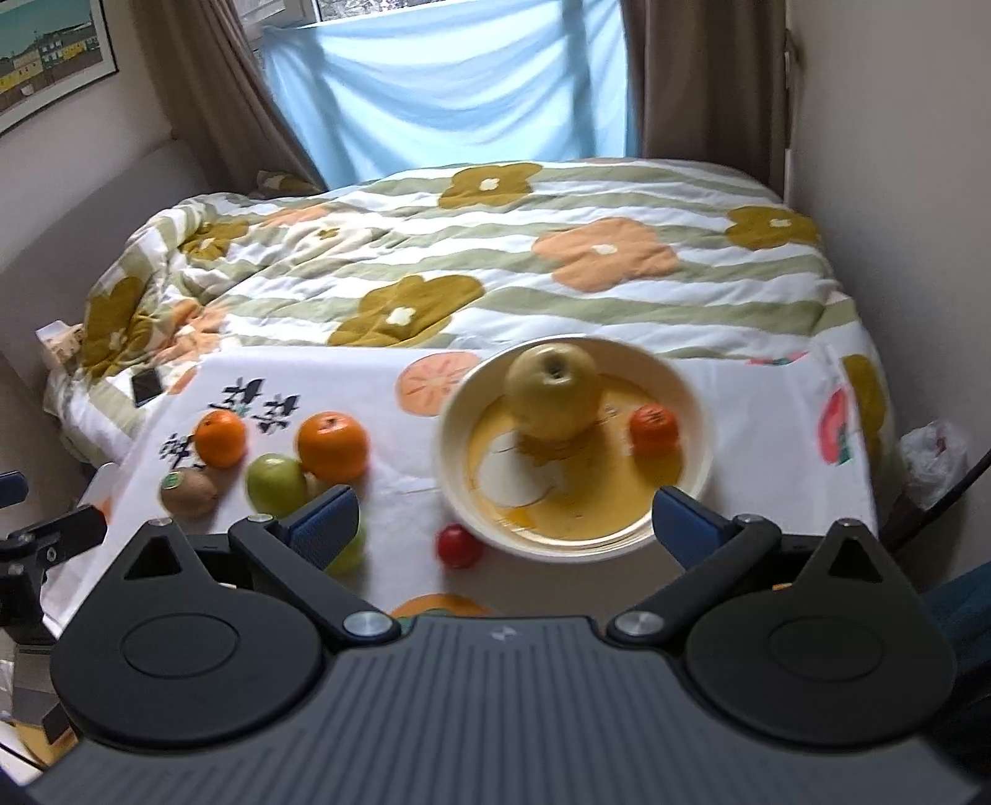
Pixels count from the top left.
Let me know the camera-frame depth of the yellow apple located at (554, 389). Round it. The yellow apple located at (554, 389) sits about 31 cm away.
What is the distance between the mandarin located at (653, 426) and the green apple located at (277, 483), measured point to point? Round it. I'd say 28 cm.
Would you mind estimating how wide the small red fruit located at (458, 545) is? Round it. I'd say 3 cm.
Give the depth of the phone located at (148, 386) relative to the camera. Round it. It's roughly 82 cm from the lens.
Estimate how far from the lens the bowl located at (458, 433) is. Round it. Close to 35 cm.
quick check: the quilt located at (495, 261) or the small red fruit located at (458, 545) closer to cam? the small red fruit
